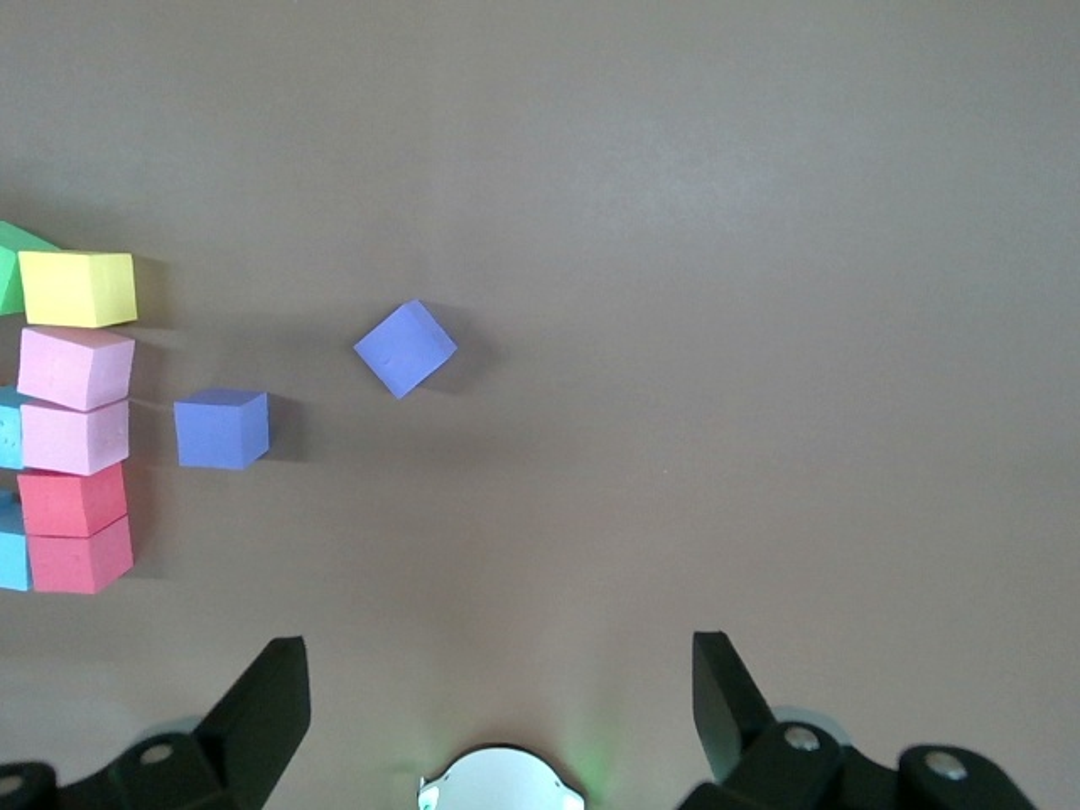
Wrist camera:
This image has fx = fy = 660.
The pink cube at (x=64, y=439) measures 0.058 m across.
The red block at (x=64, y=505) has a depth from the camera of 0.610 m.
